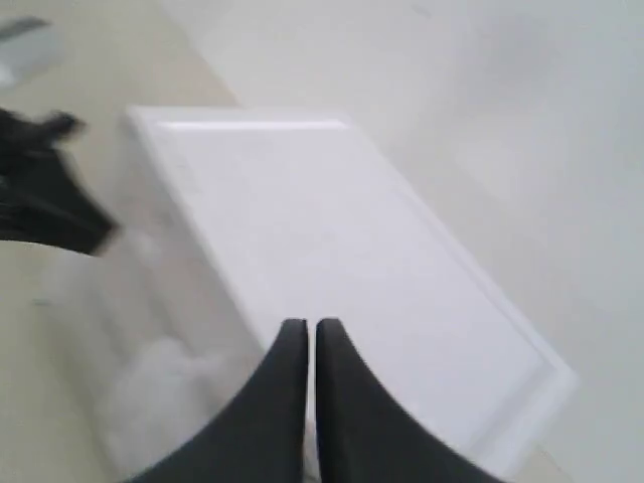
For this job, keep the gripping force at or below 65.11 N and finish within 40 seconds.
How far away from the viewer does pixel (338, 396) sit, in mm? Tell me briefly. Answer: Roughly 82 millimeters.
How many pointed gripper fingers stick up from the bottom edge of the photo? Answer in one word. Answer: Two
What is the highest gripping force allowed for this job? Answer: 65.11 N
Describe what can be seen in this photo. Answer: A large white box-like object with a flat top sits at a slant across the middle of a blurry, pale scene. Dark gripper fingers point up from the bottom edge, and another dark, blurred object reaches in from the left.
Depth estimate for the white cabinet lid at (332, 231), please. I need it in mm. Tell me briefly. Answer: Approximately 394 millimeters.
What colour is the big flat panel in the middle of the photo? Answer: The big flat panel is white.
